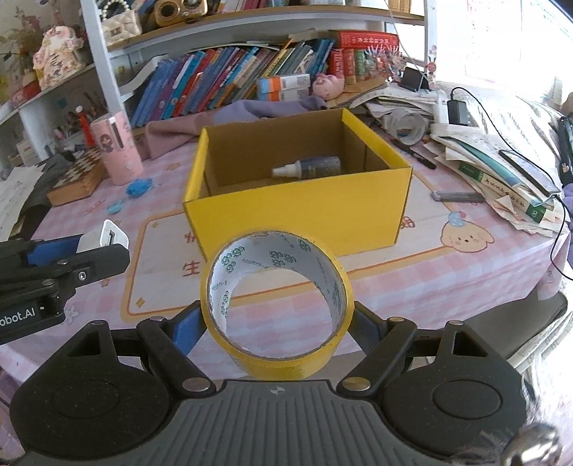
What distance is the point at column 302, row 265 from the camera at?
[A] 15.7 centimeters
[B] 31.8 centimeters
A
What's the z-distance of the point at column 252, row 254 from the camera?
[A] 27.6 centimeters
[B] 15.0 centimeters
B
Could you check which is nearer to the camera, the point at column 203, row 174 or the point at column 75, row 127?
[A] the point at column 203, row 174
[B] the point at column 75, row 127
A
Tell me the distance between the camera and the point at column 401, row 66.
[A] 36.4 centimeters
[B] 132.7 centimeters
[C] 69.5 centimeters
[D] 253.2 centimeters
C
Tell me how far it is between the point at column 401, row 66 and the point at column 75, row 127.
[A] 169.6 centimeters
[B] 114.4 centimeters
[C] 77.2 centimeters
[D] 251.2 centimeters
B
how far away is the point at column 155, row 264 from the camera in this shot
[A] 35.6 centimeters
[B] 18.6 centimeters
A
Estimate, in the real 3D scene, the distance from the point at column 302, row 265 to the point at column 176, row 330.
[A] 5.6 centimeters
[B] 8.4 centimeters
B
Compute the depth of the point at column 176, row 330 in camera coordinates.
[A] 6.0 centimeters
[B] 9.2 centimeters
B
